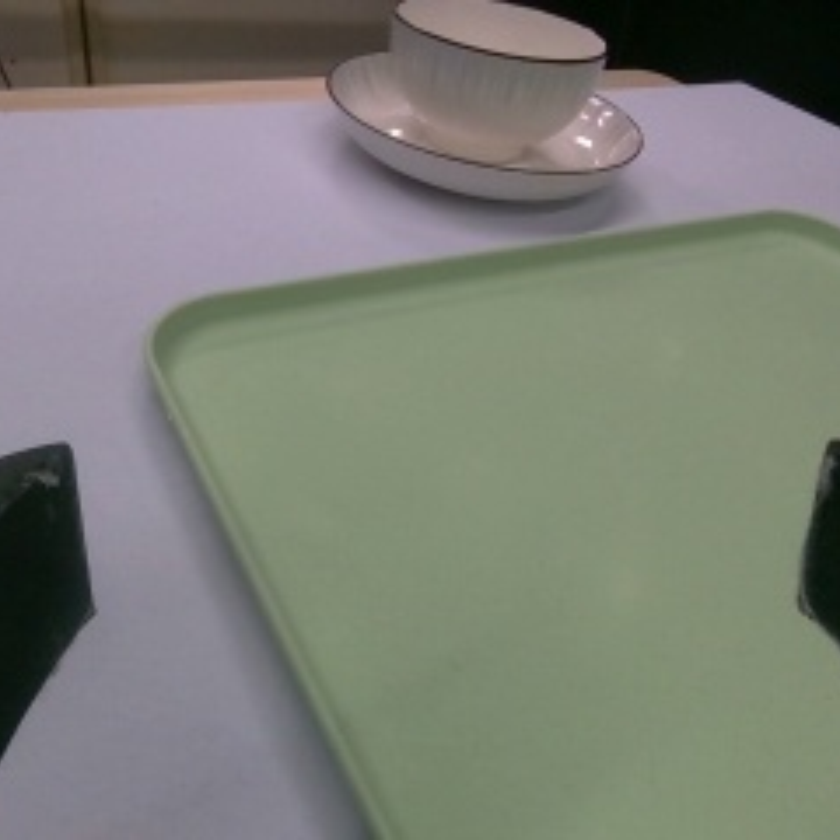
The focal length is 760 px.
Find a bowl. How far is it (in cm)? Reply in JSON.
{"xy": [498, 61], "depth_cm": 35.8}
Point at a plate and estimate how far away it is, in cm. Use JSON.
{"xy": [593, 134], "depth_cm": 45.2}
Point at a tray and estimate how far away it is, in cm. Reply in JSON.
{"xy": [509, 432], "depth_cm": 25.5}
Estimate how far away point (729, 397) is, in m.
0.290
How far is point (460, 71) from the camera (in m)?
0.365
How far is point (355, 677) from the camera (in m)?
0.180
